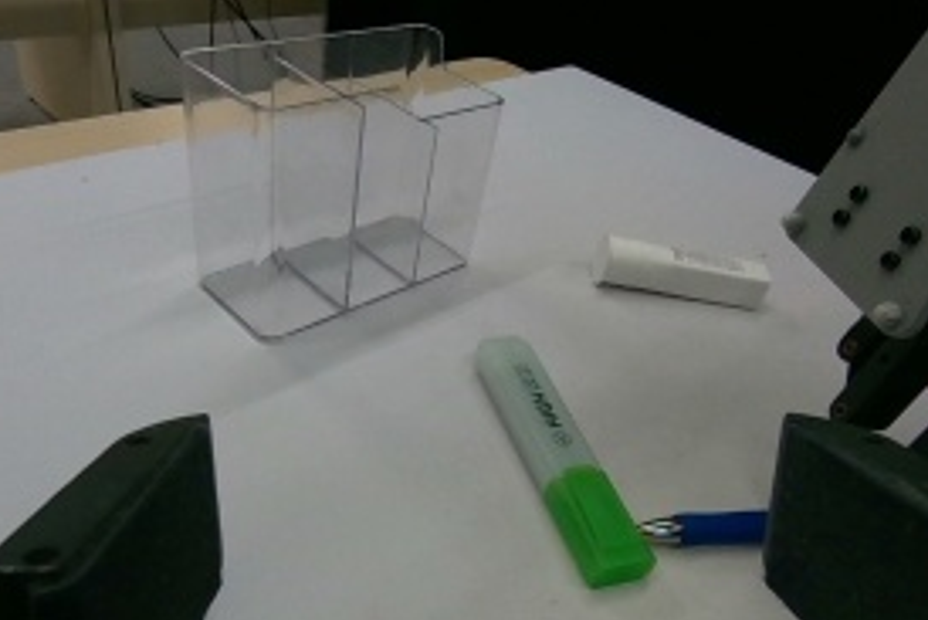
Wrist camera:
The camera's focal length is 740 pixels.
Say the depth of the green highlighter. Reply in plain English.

The green highlighter is at a depth of 9.7 in.

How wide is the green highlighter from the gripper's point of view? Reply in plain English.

Edge to edge, the green highlighter spans 0.9 in.

